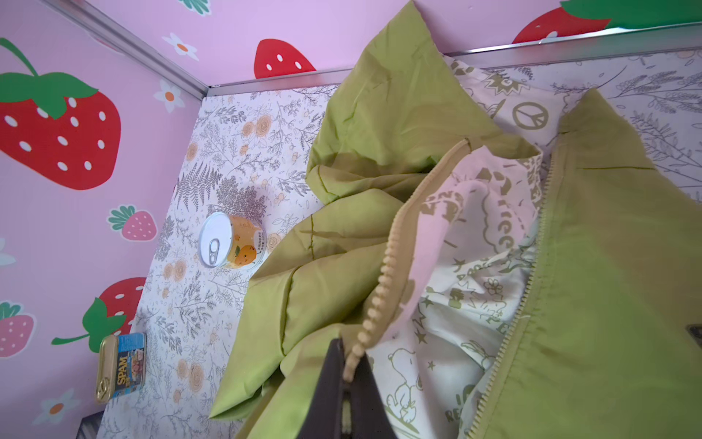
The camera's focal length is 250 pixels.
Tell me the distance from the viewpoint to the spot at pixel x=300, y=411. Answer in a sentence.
The camera is 5.3 inches from the spot at pixel x=300, y=411.

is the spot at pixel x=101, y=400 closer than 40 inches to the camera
Yes.

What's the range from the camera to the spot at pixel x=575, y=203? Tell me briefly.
Depth: 7.2 inches.

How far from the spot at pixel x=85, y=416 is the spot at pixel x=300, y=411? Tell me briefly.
Best guess: 28.9 inches.

